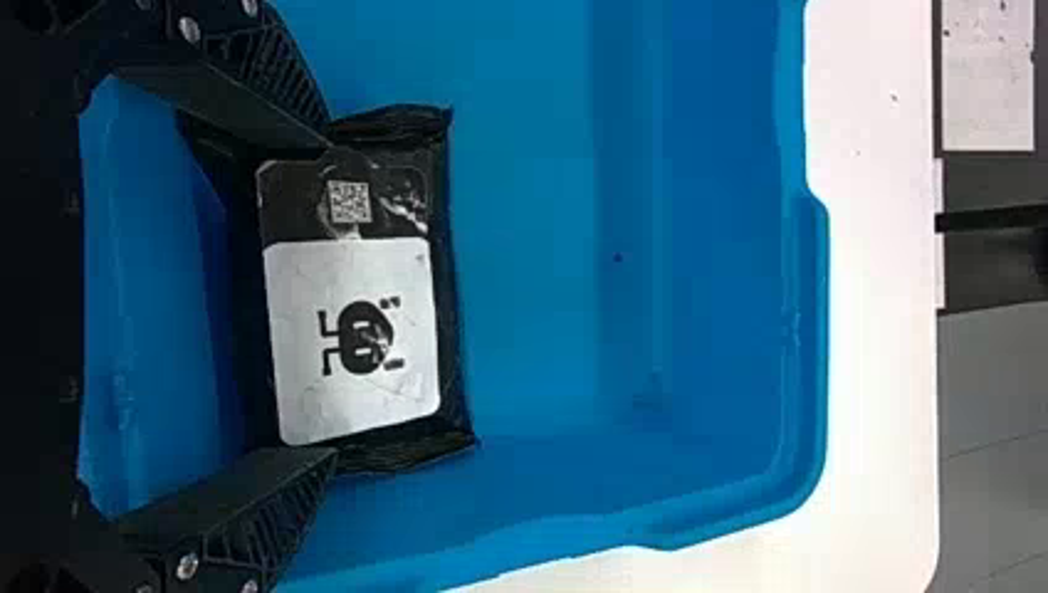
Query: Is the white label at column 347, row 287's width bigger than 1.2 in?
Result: yes
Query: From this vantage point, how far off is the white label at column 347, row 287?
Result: 7.0 in
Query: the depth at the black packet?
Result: 7.0 in
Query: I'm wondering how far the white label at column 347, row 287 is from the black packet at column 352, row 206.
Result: 1.1 in
